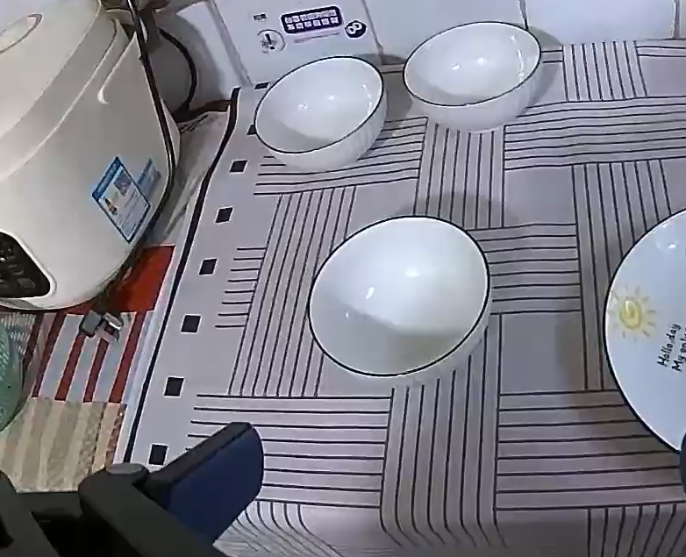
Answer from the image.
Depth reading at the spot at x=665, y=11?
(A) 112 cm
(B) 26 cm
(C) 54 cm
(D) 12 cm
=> (C)
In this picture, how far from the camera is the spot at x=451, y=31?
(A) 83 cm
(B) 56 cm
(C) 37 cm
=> (B)
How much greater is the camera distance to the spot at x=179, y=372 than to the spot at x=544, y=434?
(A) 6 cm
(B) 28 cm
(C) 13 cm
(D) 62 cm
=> (C)
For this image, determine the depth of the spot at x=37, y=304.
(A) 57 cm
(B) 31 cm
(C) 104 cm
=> (A)
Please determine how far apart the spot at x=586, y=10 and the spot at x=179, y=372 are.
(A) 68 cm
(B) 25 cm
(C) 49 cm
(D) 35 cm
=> (C)
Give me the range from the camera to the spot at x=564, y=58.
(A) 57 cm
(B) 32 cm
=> (A)
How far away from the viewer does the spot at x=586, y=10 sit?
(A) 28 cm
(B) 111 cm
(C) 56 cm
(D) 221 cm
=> (C)
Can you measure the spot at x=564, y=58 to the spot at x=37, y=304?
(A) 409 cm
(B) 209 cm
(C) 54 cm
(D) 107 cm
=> (C)
